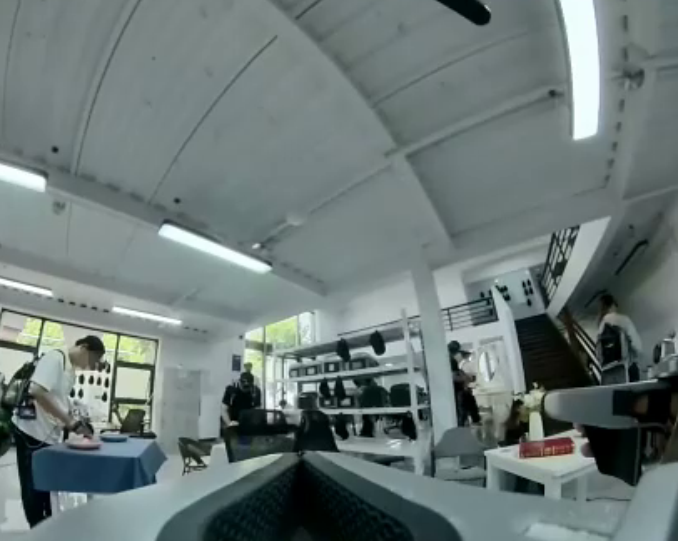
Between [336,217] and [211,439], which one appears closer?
[336,217]

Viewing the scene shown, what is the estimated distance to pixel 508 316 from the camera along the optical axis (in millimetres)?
4421

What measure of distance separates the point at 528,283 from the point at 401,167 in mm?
8847

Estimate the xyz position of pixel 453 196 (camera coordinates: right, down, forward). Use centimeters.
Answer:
(114.4, -76.5, 250.1)

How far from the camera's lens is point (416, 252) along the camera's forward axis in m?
3.311

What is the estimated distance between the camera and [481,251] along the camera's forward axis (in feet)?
9.486

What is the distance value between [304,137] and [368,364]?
243.4 cm

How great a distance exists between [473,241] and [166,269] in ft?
13.094

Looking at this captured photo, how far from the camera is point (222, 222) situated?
250.9cm

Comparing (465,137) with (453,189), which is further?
(453,189)

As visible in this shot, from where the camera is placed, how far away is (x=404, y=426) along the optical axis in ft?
6.777

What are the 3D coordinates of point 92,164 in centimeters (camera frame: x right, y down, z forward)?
(-198.2, -101.3, 152.2)

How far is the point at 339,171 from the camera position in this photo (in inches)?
85.14

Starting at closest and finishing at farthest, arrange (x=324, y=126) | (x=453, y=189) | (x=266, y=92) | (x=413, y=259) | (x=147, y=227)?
1. (x=266, y=92)
2. (x=324, y=126)
3. (x=147, y=227)
4. (x=453, y=189)
5. (x=413, y=259)

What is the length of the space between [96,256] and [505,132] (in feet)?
15.079

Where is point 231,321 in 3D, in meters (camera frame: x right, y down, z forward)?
(-2.061, 0.937, 4.480)

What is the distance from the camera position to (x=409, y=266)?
3304 mm

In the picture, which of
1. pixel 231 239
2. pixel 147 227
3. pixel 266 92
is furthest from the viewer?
pixel 231 239

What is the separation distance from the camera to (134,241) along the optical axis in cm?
244.7

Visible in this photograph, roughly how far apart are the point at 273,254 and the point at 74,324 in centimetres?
457.8

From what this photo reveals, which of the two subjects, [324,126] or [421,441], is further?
[421,441]

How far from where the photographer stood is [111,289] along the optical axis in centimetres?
290.3

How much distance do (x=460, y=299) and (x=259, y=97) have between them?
853.2 centimetres
